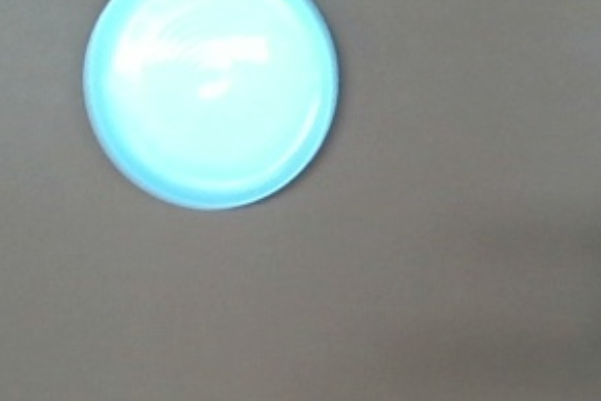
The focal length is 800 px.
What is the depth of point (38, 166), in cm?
61.7
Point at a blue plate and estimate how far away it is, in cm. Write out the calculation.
Pixel: (213, 69)
Endpoints: (85, 79), (337, 79)
Apparent size = 337 - 85 = 252 px
True size ~ 18.5 cm
Depth = focal length * true size / apparent size = 800 * 18.5 / 252 = 58.7 cm
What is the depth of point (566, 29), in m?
0.592
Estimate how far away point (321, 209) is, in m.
0.621
